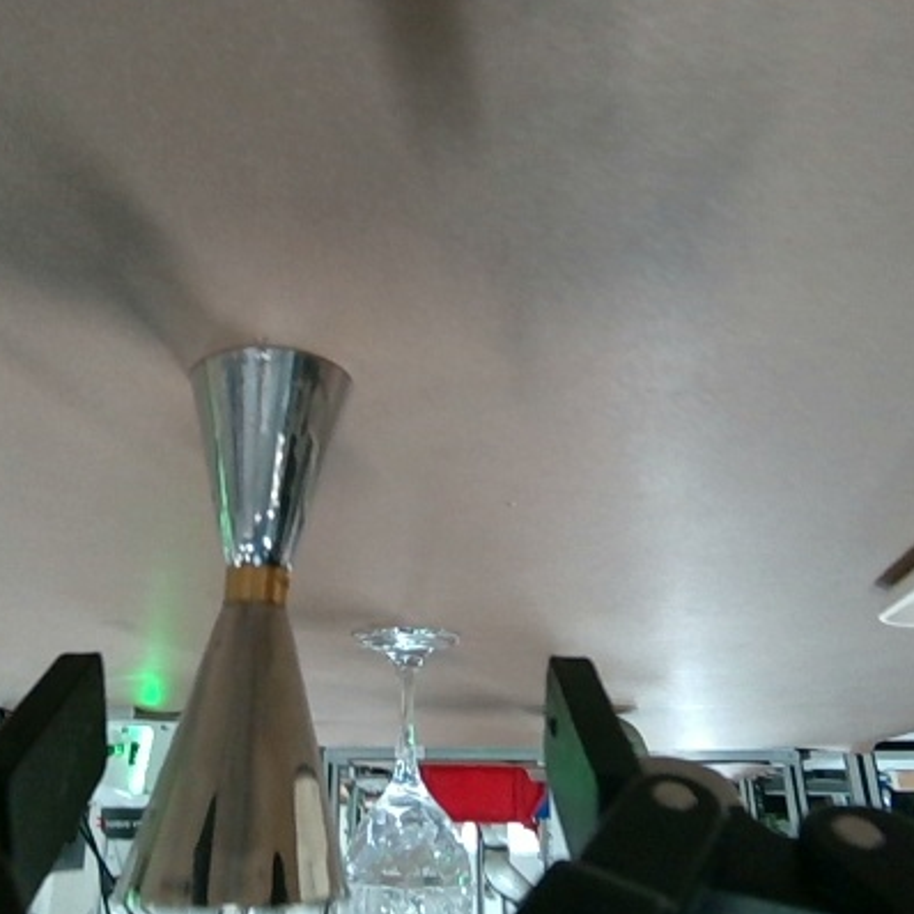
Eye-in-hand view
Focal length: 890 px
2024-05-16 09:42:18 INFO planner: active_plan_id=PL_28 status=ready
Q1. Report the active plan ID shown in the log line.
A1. PL_28

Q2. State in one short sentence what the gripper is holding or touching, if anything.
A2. The gripper doesn't appear to be holding anything.

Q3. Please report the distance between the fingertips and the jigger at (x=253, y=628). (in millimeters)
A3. My estimate: 34 millimetres.

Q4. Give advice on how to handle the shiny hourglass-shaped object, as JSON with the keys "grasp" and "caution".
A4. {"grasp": "Close the jaws around the narrow middle, where the gold-coloured band is.", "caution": "Lift it gently and avoid knocking anything nearby."}

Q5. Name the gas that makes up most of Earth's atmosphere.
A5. Nitrogen

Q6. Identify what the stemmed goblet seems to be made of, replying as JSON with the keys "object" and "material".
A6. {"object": "stemmed goblet", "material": "clear glass"}

